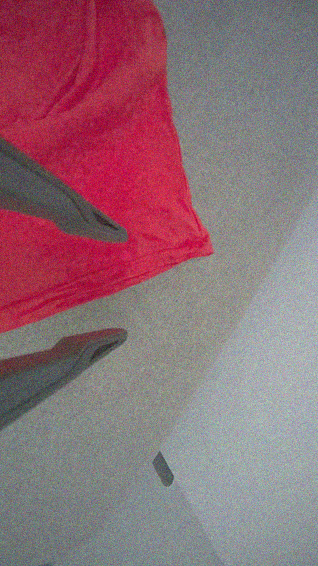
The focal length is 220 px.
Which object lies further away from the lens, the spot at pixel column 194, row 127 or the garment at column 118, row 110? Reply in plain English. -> Between the spot at pixel column 194, row 127 and the garment at column 118, row 110, the greater distance from the camera belongs to the spot at pixel column 194, row 127.
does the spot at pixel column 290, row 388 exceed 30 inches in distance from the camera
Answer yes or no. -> No
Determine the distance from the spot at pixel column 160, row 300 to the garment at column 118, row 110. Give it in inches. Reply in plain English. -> Measured point to point, the spot at pixel column 160, row 300 and the garment at column 118, row 110 are 7.3 inches apart.
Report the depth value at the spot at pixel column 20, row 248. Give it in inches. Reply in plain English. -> Along the camera's viewing axis, the spot at pixel column 20, row 248 is 7.3 inches out.
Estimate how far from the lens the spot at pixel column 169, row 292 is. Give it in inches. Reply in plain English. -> The spot at pixel column 169, row 292 is at a depth of 10.1 inches.
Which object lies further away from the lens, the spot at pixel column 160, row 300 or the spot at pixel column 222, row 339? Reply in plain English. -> Between the spot at pixel column 160, row 300 and the spot at pixel column 222, row 339, the more distant from the lens is the spot at pixel column 222, row 339.
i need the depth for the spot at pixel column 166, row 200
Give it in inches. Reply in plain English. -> In camera coordinates, the spot at pixel column 166, row 200 has a depth of 9.0 inches.
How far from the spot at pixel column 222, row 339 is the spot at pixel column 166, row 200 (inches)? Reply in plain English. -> Between the spot at pixel column 166, row 200 and the spot at pixel column 222, row 339, the distance is 8.7 inches.
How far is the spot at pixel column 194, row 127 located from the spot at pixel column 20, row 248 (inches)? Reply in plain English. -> The Euclidean distance from the spot at pixel column 194, row 127 to the spot at pixel column 20, row 248 measures 8.3 inches.
